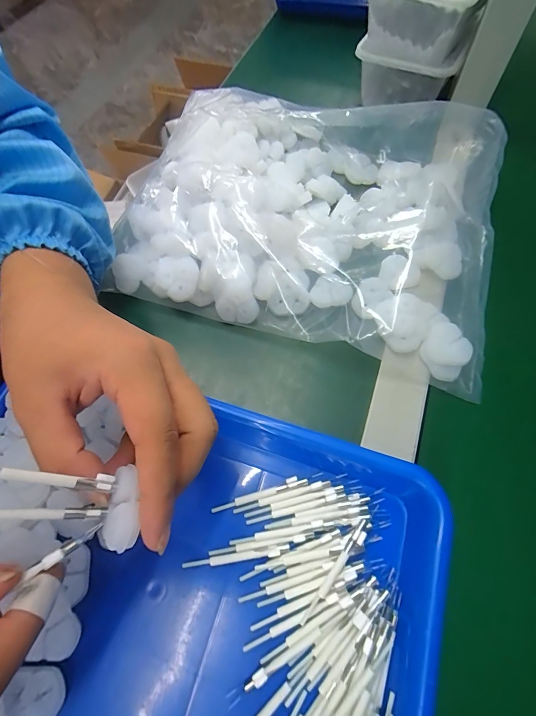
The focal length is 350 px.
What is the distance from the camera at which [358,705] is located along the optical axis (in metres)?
0.20

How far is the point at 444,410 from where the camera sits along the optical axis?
0.90 meters

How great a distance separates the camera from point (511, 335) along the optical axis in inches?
28.78

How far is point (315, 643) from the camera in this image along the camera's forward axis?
0.707ft

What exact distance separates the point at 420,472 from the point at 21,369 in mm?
244

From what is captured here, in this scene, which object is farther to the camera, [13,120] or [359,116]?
[359,116]

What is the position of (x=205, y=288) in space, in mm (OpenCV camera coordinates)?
(-56, -63, 317)

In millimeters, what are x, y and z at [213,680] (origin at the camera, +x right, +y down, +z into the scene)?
(-32, 188, 212)

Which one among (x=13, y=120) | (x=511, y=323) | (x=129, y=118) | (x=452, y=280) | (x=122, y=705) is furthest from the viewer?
(x=129, y=118)

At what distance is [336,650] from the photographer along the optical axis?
8.35 inches

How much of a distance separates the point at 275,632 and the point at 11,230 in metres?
0.30

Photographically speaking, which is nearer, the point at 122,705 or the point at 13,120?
the point at 122,705

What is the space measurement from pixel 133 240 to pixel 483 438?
0.84 meters

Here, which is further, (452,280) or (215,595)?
(452,280)

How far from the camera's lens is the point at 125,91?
4.925 feet

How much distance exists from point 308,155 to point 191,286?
8.29 inches

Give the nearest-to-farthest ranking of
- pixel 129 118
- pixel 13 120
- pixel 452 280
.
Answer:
1. pixel 13 120
2. pixel 452 280
3. pixel 129 118

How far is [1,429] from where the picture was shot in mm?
256

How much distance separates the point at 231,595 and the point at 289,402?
14.4cm

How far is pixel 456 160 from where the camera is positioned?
0.38 metres

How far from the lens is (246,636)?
0.718 ft

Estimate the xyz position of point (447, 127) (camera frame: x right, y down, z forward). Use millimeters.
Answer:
(196, -253, 386)

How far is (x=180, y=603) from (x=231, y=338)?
19.6 centimetres
